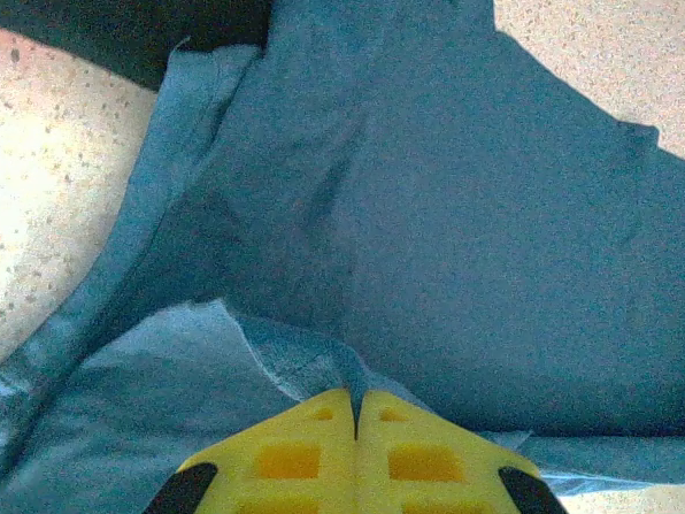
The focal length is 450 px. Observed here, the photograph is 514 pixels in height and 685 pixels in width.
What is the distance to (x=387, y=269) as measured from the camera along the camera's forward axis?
293 millimetres

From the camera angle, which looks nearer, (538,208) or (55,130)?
(55,130)

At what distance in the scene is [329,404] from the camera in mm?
83

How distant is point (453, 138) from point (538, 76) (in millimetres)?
105

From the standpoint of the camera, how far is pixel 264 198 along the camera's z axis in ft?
0.770

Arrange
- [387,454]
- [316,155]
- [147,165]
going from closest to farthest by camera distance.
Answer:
[387,454]
[147,165]
[316,155]

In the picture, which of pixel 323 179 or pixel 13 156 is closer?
pixel 13 156

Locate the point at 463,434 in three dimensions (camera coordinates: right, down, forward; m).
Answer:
(0.020, 0.029, 0.072)

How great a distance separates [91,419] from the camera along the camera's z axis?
0.212 meters

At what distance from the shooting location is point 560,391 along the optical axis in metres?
0.374

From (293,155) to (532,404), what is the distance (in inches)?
10.99

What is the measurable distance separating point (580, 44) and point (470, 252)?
0.700 ft

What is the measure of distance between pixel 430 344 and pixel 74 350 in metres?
0.213

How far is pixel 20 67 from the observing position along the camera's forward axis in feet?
0.659

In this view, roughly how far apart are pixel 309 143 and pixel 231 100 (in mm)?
54

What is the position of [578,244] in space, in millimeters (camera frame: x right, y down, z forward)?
(203, -11, 378)

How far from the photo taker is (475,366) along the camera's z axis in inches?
13.01

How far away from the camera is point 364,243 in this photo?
0.284m

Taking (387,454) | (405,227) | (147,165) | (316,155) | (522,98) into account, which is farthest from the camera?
(522,98)

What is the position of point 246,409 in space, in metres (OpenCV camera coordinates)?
(-0.050, 0.079, 0.233)

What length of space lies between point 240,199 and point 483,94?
0.203 meters

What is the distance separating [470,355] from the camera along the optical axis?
328 mm

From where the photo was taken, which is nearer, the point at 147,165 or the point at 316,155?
the point at 147,165
